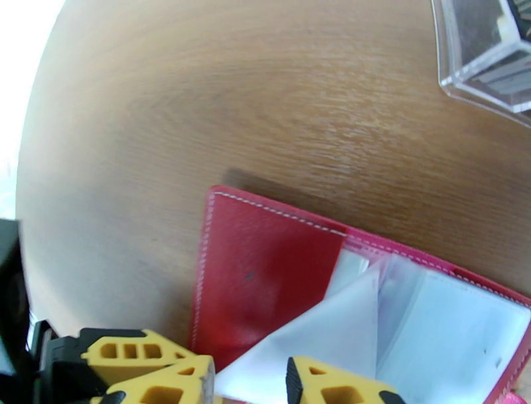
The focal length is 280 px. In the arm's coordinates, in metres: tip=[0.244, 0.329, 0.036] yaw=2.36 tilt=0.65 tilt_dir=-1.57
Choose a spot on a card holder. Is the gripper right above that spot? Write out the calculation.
Card holder: pixel (268, 253)
Where the gripper would land: (284, 342)
Offset right in the image ≈ -0.010 m
Offset up in the image ≈ 0.035 m
Image right, in the arm's axes = (cos(yaw), sin(yaw)) = (cos(2.36), sin(2.36)) = (-0.710, 0.704)
Image up, in the arm's axes = (-sin(yaw), cos(yaw)) = (-0.704, -0.710)
Move = offset right · image right + offset up · image up = -0.010 · (-0.710, 0.704) + 0.035 · (-0.704, -0.710) = (-0.018, -0.032) m
New position = tip + move = (0.244, 0.329) + (-0.018, -0.032) = (0.226, 0.297) m
Distance to move = √((-0.018)² + (-0.032)²) = 0.037 m
Lined up (within 0.02 m)? 0.037 ≥ 0.02, so no
